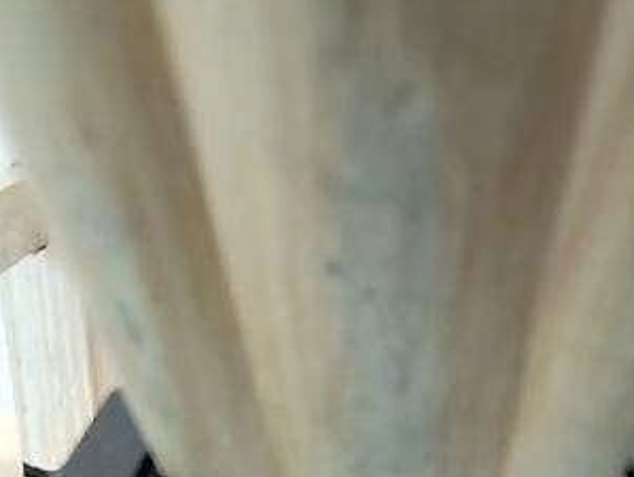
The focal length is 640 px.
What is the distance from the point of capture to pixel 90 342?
0.777 feet

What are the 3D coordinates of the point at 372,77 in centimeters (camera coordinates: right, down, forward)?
(0.3, -1.0, 4.0)

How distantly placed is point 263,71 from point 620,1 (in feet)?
0.072

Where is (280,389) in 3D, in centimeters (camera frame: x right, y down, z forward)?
(-0.3, 1.3, 5.5)

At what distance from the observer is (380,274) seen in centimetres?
4.7

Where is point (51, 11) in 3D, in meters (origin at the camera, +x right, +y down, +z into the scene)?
(-0.016, -0.013, 0.042)

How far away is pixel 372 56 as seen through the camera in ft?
0.128

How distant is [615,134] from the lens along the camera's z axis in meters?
0.042

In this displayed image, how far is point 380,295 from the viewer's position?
0.156ft

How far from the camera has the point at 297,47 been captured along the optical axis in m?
0.039

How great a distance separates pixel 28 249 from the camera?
20.5 centimetres

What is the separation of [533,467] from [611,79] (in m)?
0.035

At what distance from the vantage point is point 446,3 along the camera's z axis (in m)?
0.038

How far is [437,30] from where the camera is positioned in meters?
0.039

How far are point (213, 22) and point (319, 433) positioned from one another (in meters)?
0.034

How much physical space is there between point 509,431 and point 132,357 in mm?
34
